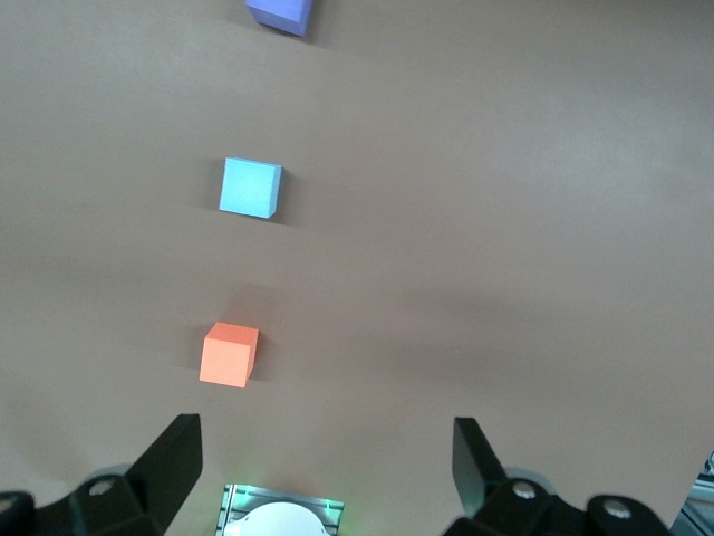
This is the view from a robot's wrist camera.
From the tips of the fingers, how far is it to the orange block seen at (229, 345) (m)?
0.436
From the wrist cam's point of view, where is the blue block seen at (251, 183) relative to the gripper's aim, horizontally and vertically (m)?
left by 0.114 / up by 0.121
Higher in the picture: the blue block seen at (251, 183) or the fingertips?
The blue block seen at (251, 183).
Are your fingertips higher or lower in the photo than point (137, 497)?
Higher.
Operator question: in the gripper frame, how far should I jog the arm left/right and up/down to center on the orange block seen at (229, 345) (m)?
left by 0.157 / down by 0.086
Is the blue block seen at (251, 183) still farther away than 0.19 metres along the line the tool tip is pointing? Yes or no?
Yes.
